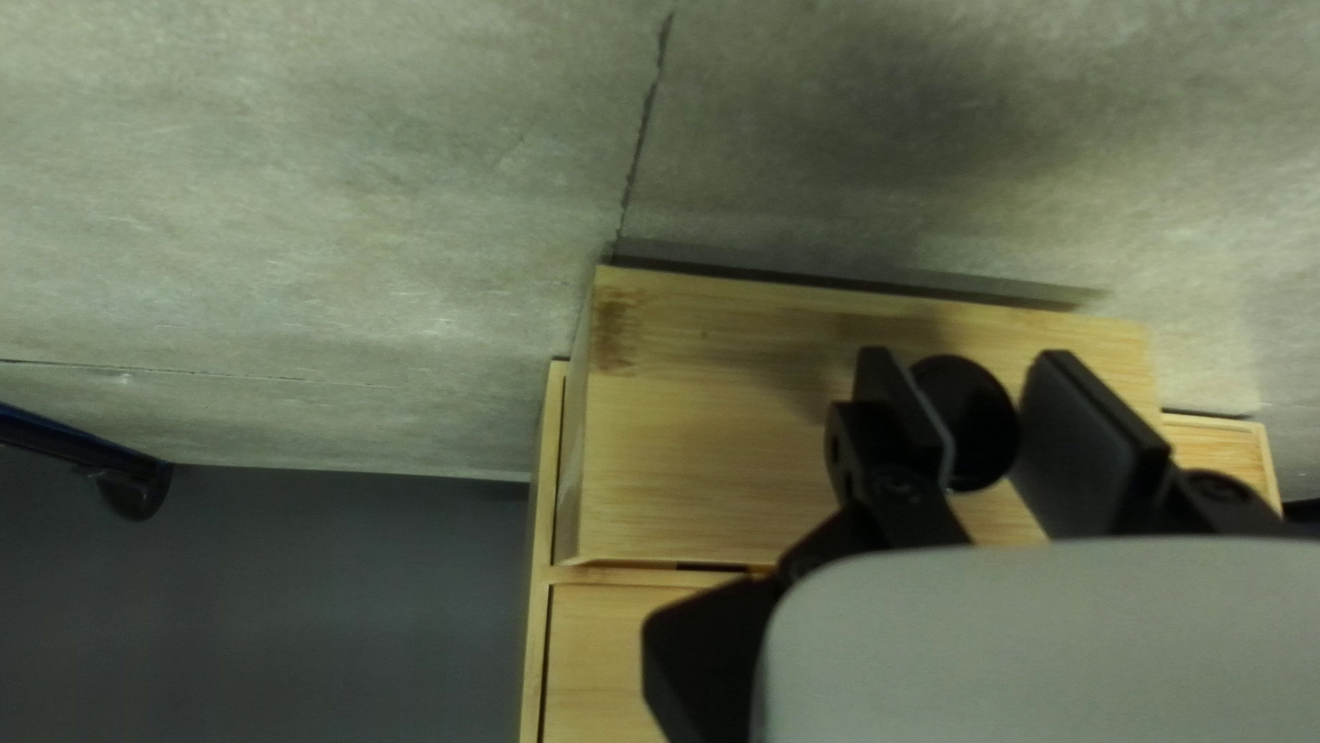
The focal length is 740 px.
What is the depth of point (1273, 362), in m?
0.273
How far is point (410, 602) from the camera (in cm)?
63.6
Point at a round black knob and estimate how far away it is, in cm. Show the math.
Pixel: (971, 424)
Endpoints: (951, 354), (993, 483)
Apparent size = √((993 − 951)² + (483 − 354)²) = 136 px
True size ≈ 2.9 cm
Depth = focal length × true size / apparent size = 740 × 2.9 / 136 = 15.8 cm
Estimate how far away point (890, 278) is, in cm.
21.1
